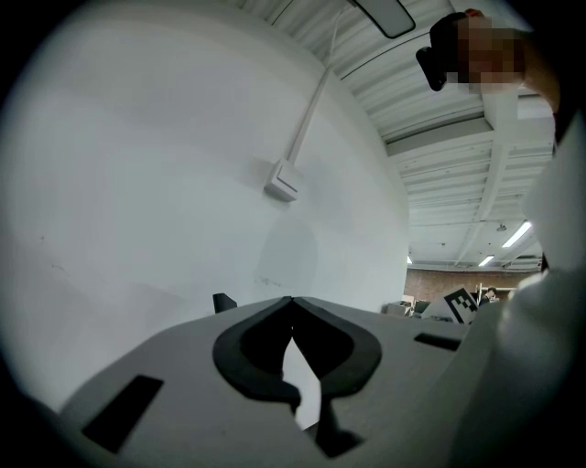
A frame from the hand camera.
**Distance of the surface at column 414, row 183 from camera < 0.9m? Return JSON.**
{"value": false}

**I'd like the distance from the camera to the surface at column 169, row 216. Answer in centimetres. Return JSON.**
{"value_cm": 21.9}

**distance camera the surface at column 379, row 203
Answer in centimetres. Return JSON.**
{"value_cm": 89.4}

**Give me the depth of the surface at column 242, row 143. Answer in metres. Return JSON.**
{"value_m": 0.315}

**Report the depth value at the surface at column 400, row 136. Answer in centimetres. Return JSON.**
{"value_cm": 115.1}

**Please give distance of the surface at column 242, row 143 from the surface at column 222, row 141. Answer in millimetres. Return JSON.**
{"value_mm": 51}

